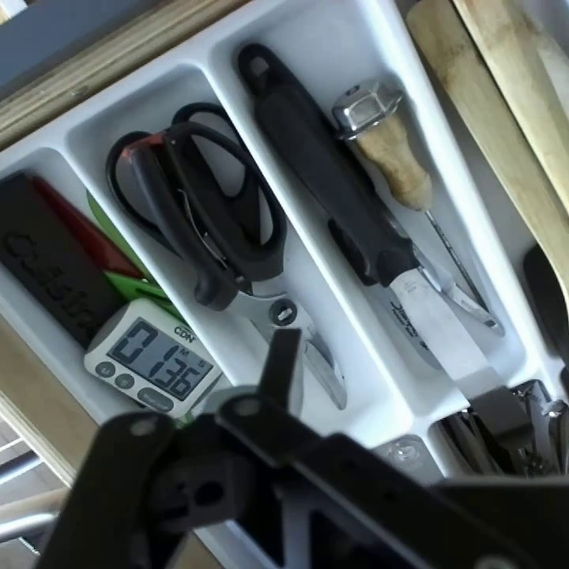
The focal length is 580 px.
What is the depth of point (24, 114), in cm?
26.5
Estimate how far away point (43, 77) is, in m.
0.254
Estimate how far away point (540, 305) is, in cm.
36.3
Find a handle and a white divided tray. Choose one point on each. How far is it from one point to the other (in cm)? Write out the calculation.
Handle: at (382, 143), depth ≈ 32.4 cm
White divided tray: at (339, 40), depth ≈ 31.5 cm
Gap across the image ≈ 5.9 cm
Depth gap = 32.4 − 31.5 = 0.9 cm
Total distance = √(gap across the image² + depth gap²) = √(5.9² + 0.9²) = 6.0 cm
